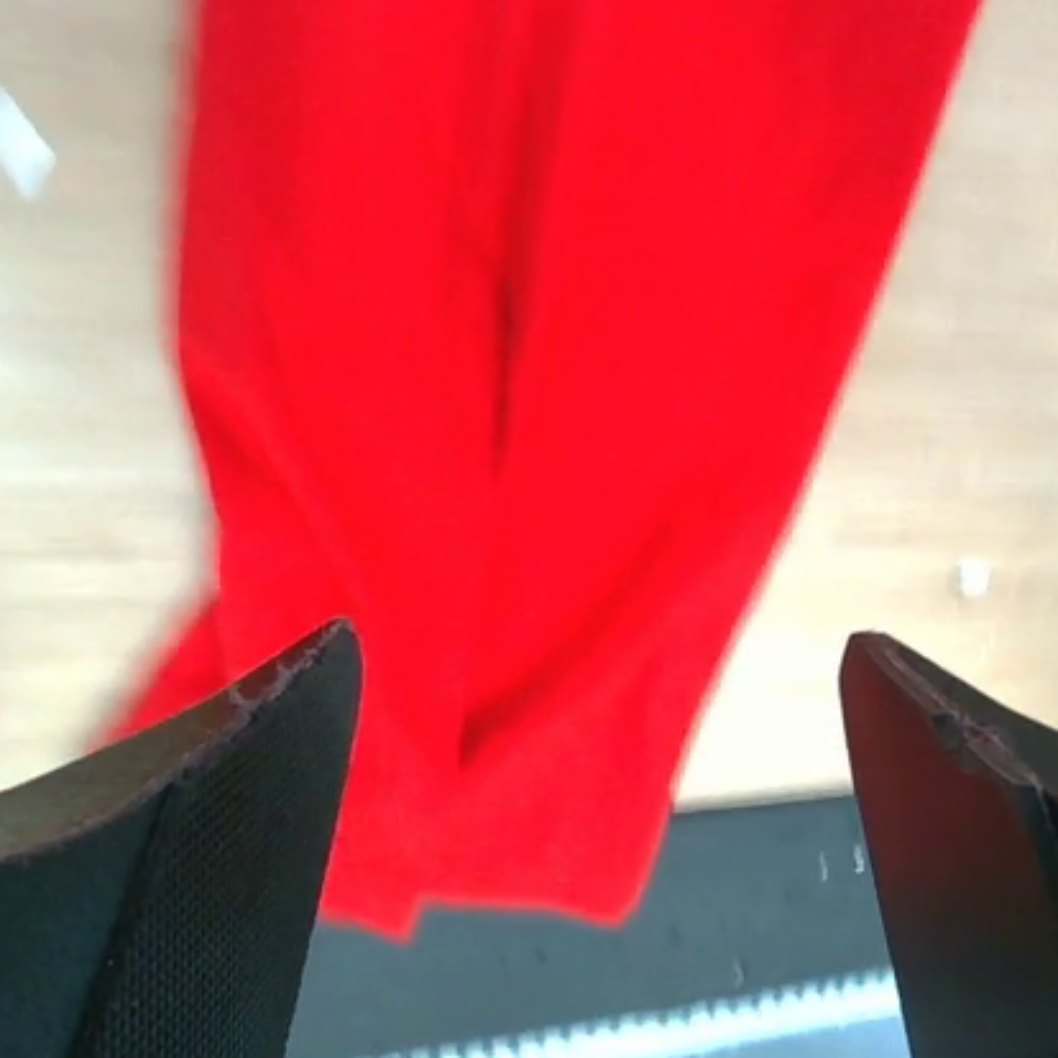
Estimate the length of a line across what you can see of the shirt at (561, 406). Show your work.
Physical span ≈ 20.5 cm
Edges: (178, 361), (820, 437)
Span in the image = √((820 - 178)² + (437 - 361)²) = 646 px
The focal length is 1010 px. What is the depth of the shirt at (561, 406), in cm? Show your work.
Depth = focal length × physical span / span in the image = 1010 × 20.5 / 646 = 32.1 cm
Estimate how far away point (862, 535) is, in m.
0.374
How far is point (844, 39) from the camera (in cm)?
30.3
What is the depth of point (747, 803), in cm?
40.5
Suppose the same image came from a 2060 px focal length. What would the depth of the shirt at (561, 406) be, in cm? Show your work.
Depth = focal length × physical span / span in the image = 2060 × 20.5 / 646 = 65.4 cm
